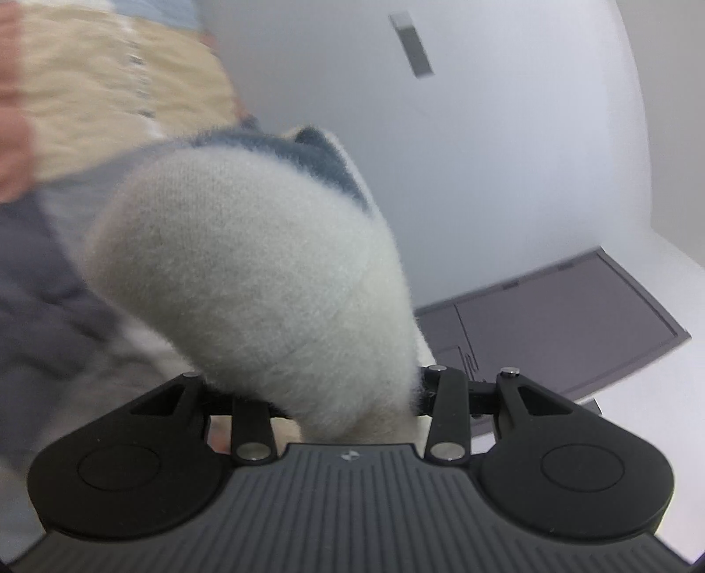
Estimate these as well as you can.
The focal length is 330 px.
Q1. the camera and the spot at pixel (443, 348) less than 0.9 m apart? True or false?
A1. false

Q2. Guess how far the spot at pixel (450, 80) is from the lens. Give it in meters. Round it. Just the number.
A2. 1.4

Q3. Depth check: is the spot at pixel (406, 385) in front of the spot at pixel (568, 333) from the camera's point of view? True or false?
A3. true

